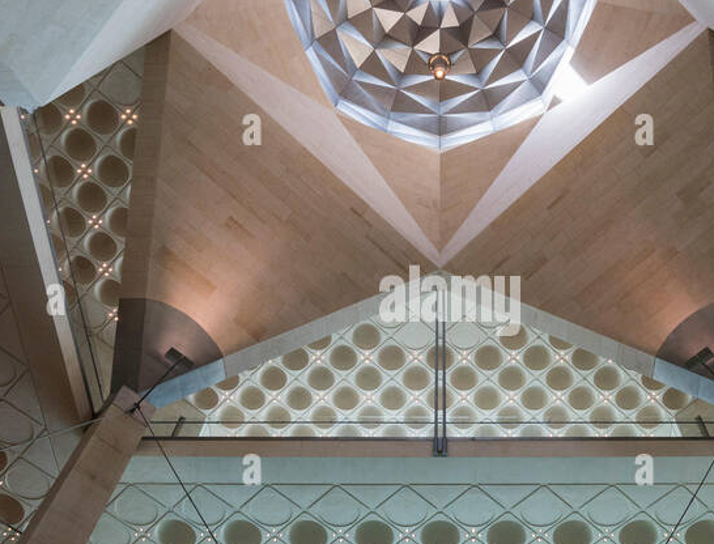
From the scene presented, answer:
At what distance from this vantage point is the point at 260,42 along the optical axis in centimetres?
2110

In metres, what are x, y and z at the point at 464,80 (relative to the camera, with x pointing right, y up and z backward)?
(2.25, 3.93, -24.50)

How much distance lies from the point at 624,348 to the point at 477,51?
27.7ft

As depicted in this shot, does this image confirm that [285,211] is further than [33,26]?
Yes

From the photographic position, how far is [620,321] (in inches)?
746

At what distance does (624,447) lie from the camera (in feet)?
64.8

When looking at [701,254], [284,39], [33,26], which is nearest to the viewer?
[33,26]

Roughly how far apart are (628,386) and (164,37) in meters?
9.87

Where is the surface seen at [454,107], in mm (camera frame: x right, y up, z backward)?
(1986, 3278, -23870)

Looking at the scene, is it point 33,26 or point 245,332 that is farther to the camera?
point 245,332

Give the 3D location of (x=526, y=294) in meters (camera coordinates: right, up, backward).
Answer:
(2.93, -0.40, -20.16)

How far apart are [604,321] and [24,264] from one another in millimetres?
9165

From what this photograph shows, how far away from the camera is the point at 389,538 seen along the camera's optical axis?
70.4ft

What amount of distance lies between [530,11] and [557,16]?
29.4 inches

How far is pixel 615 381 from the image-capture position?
2081 centimetres

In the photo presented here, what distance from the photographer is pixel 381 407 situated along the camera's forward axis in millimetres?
21528

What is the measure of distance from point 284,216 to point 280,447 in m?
4.00

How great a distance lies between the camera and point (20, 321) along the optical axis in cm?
1837

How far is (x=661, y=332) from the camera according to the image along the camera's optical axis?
60.3 ft

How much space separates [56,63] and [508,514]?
11.0 metres

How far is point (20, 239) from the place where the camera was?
17.9 metres

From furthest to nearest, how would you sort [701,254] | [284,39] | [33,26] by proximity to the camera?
[284,39] > [701,254] > [33,26]
